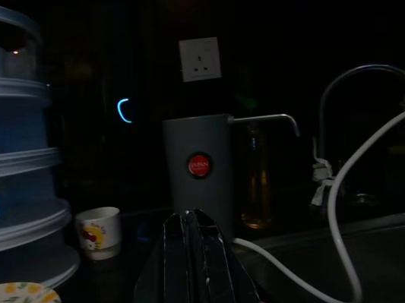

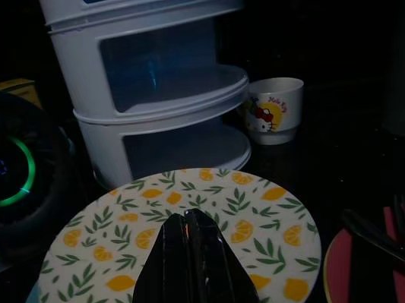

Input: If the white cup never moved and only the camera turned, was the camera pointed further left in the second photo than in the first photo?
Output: yes
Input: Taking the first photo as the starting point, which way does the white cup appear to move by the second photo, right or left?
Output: right
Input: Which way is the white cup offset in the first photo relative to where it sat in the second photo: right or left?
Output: left
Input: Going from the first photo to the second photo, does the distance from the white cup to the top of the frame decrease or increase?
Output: decrease
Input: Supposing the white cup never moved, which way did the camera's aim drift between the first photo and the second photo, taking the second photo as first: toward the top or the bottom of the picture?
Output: the top
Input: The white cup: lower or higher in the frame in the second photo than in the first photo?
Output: higher
